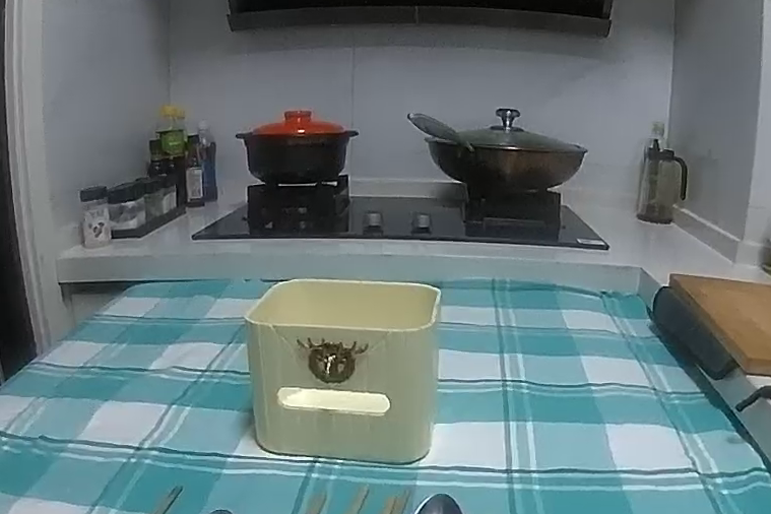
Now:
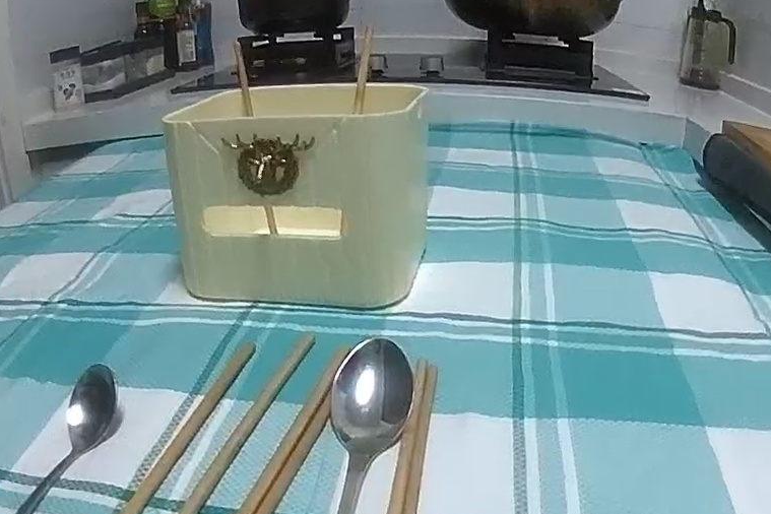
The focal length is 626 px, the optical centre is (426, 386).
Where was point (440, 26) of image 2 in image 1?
[422, 171]
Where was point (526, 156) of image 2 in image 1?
[506, 314]
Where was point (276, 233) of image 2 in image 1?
[336, 409]
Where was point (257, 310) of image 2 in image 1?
[319, 464]
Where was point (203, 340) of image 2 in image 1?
[285, 488]
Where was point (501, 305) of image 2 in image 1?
[497, 458]
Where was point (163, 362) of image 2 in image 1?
[258, 504]
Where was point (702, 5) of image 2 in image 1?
[657, 146]
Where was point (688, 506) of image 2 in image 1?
out of view
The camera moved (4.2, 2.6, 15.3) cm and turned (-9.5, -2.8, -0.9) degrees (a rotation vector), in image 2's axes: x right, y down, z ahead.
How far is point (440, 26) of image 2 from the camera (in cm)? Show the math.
In image 1: (422, 171)
Lens distortion: too large to triangulate
Estimated depth ~ 120.4 cm
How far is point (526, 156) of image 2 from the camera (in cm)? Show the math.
In image 1: (506, 314)
Lens distortion: too large to triangulate
Estimated depth ~ 70.4 cm
